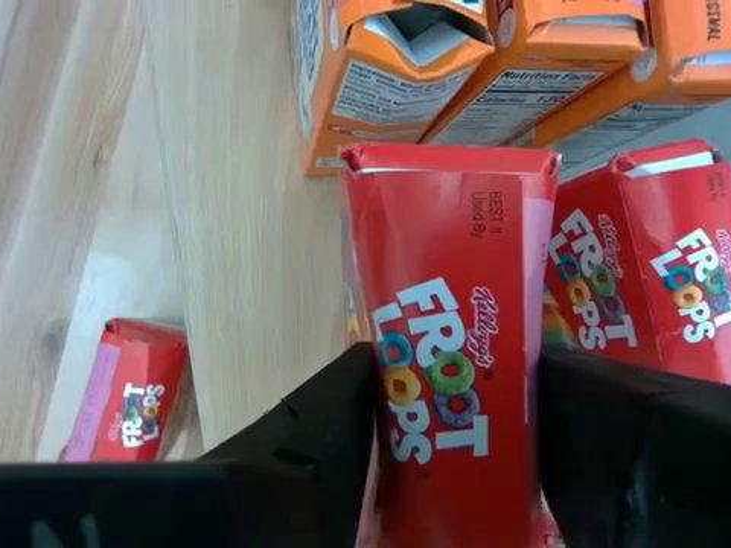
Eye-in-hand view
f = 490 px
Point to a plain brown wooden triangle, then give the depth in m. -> I can't answer that: there isn't a plain brown wooden triangle in the photo.
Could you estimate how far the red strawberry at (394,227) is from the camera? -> This photo doesn't show any red strawberry.
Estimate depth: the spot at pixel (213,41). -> The spot at pixel (213,41) sits about 0.230 m away.
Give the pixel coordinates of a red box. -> (454,318)
